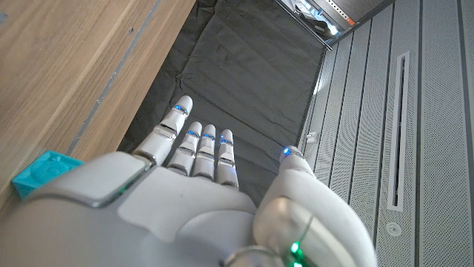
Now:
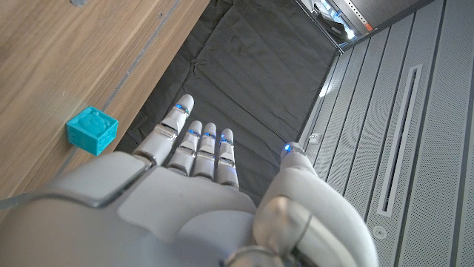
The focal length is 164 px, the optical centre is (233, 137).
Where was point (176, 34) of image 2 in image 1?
[155, 50]
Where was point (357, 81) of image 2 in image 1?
[347, 76]
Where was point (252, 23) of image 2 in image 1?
[237, 30]
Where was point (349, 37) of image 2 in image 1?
[333, 33]
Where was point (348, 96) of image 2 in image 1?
[340, 91]
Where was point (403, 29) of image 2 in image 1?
[384, 20]
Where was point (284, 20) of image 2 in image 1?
[268, 23]
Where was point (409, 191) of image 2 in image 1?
[417, 182]
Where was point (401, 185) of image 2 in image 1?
[408, 176]
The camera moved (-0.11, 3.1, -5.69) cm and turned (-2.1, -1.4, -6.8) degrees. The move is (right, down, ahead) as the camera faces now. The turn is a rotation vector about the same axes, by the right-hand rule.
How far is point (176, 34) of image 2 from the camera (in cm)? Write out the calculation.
In image 1: (155, 50)
Lens distortion: small, but non-square pixels can throw off triangulation
Depth by eye ≈ 55.7 cm
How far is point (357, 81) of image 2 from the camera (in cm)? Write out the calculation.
In image 1: (347, 76)
Lens distortion: small, but non-square pixels can throw off triangulation
Depth by eye ≈ 189.3 cm
